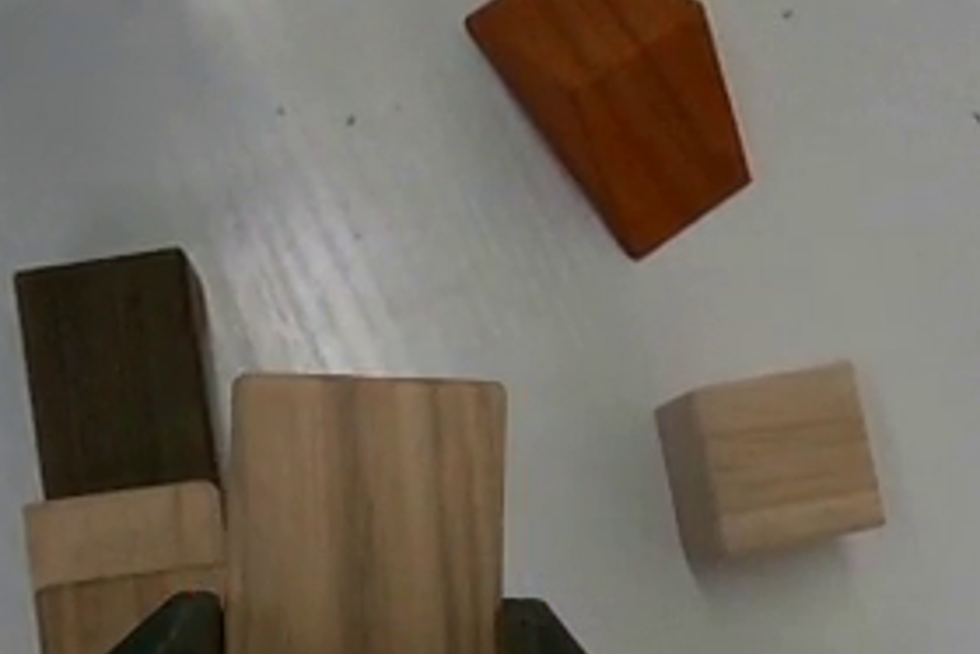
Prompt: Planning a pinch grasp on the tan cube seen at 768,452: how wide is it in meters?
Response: 0.036 meters

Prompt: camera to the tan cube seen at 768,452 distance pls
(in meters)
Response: 0.237 meters

